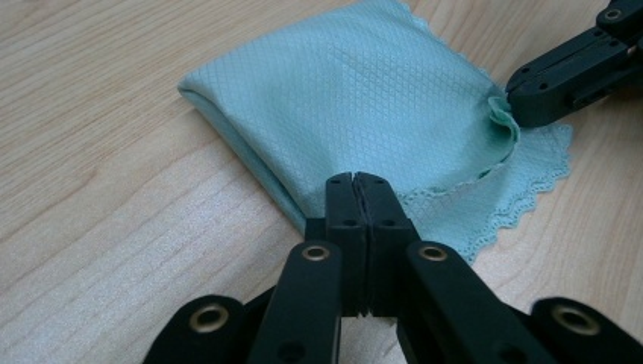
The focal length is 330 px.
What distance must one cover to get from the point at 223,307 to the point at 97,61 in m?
0.133

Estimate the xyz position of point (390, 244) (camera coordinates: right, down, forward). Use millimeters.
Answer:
(16, 15, 77)

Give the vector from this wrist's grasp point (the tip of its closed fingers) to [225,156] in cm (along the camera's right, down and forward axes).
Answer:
(-4.7, -1.7, 1.3)

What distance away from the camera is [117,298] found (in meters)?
0.099

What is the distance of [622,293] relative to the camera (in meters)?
0.124

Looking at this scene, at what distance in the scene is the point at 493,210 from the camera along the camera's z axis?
124 millimetres

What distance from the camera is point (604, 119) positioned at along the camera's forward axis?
0.169 meters

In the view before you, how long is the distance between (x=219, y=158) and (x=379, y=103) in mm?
65

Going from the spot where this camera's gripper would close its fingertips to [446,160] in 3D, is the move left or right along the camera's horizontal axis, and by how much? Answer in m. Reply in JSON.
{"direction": "right", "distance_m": 0.038}

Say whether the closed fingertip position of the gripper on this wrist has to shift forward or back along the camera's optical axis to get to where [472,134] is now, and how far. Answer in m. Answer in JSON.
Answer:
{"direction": "forward", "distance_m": 0.027}

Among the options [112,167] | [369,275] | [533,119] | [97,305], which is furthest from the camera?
[533,119]

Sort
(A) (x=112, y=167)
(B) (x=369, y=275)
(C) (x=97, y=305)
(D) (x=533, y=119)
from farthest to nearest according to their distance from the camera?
(D) (x=533, y=119), (A) (x=112, y=167), (C) (x=97, y=305), (B) (x=369, y=275)

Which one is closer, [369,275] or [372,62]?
[369,275]

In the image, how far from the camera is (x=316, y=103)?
0.375ft

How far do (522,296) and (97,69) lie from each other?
190mm

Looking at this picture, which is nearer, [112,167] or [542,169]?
[112,167]

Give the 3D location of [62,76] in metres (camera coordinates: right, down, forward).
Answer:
(-0.106, -0.043, 0.133)

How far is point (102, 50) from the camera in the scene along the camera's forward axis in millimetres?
143

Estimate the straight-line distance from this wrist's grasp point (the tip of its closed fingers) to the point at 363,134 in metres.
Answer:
0.026

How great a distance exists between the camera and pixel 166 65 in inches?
5.65

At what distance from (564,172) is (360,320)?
11.6 cm

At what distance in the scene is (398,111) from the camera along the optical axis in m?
0.129

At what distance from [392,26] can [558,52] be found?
0.071 metres

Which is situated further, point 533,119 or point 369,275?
point 533,119

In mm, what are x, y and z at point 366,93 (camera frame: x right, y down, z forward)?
(17, -34, 124)

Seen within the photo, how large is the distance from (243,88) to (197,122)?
3.7 cm

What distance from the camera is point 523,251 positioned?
0.126 meters
